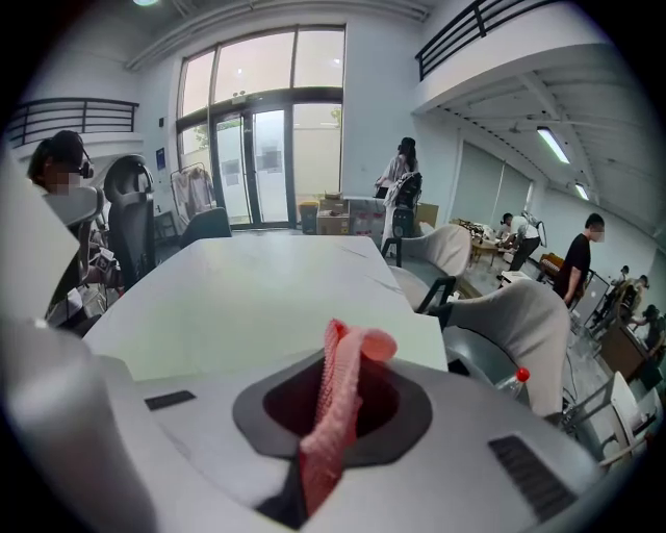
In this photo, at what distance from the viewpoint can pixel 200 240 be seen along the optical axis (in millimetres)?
523

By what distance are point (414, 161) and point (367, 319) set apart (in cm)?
204.6

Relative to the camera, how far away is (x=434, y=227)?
3033 millimetres

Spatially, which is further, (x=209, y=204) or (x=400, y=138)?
(x=209, y=204)

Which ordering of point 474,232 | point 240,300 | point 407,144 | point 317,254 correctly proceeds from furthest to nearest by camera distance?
point 474,232
point 407,144
point 317,254
point 240,300

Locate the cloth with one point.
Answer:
(350, 359)

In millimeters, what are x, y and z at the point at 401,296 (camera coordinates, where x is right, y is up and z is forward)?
(120, -45, 275)

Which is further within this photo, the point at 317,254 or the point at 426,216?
the point at 426,216

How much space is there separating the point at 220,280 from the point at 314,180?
3.042 meters

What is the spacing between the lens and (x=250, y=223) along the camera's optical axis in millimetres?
3086

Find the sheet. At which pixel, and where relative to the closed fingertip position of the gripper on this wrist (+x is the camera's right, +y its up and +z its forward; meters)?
(240,323), offset (-0.137, -0.026, 0.106)

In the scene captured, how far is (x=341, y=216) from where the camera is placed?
2.270m

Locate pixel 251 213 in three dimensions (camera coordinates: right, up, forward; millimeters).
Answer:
(-1771, 1215, 2970)

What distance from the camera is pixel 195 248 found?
461 millimetres

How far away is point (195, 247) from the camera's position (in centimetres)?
47.0

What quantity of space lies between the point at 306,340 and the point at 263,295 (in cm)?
12.8

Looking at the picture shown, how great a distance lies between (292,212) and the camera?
3066 millimetres

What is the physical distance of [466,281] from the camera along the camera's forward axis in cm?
218.6

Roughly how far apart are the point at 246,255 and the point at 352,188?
9.038 ft
